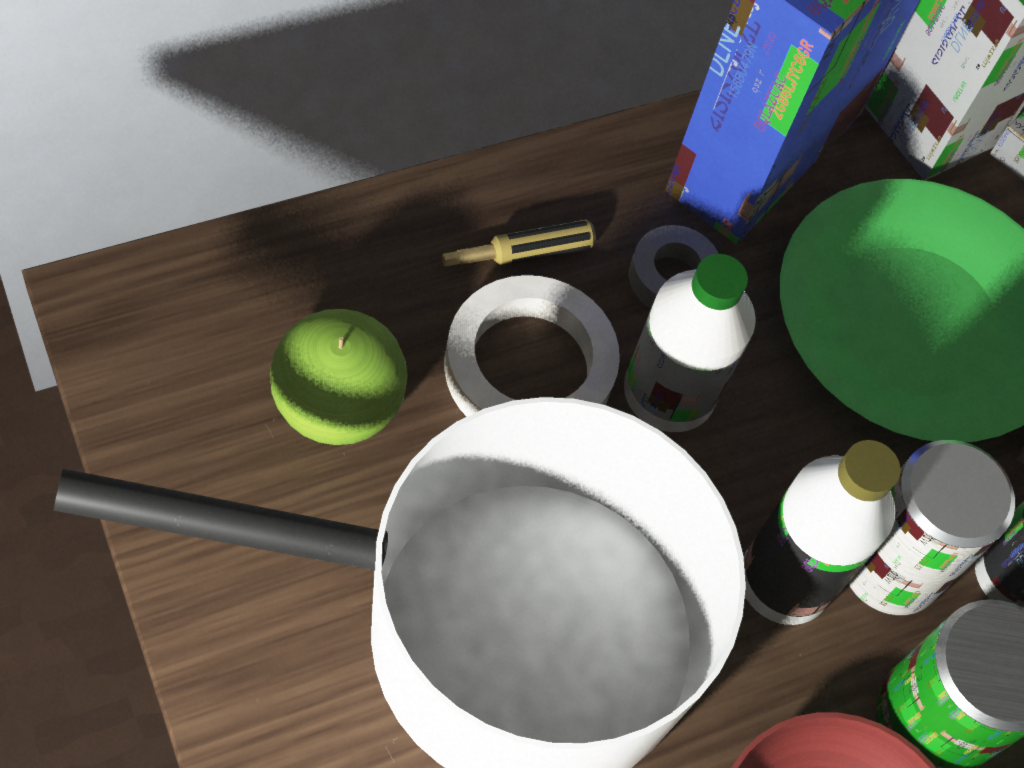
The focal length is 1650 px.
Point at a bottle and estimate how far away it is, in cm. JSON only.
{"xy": [821, 533], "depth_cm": 89.8}
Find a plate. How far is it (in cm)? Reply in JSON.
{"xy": [912, 308], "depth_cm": 111.7}
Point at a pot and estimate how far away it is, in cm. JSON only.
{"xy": [516, 581], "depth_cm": 99.3}
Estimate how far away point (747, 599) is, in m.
1.010
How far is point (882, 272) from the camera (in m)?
1.128
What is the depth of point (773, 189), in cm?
110.4
